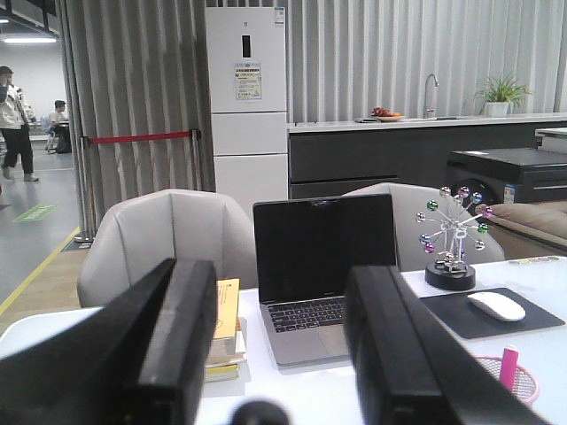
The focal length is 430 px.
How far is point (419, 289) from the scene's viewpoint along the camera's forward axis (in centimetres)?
94.4

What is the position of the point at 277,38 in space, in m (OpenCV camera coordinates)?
(-0.048, -1.149, 3.251)

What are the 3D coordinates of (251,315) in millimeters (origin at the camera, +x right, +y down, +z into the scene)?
(-64, 240, 847)

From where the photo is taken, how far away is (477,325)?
79.1cm

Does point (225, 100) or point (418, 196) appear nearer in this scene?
point (418, 196)

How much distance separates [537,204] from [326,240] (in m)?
1.50

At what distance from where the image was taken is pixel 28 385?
0.206 feet

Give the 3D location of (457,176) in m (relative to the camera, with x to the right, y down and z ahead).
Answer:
(0.975, -0.090, 2.455)

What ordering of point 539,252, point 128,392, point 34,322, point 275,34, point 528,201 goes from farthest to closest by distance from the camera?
1. point 275,34
2. point 528,201
3. point 539,252
4. point 34,322
5. point 128,392

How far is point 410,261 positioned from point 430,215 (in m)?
0.14

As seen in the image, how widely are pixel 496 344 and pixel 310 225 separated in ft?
1.27

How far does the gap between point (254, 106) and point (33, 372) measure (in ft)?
10.95

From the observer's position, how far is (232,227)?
1.20m

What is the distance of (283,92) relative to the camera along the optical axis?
3.33m

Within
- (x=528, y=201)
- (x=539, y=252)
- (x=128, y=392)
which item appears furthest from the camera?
(x=528, y=201)

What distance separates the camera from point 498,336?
75.9 centimetres

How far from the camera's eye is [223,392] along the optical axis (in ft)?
2.07

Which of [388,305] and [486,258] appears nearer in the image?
[388,305]

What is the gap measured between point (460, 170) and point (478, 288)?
162.0 centimetres

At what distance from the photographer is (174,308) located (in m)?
0.10

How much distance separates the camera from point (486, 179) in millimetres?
2208

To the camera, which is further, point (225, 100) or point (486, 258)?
point (225, 100)

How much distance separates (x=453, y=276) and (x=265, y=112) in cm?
258.9
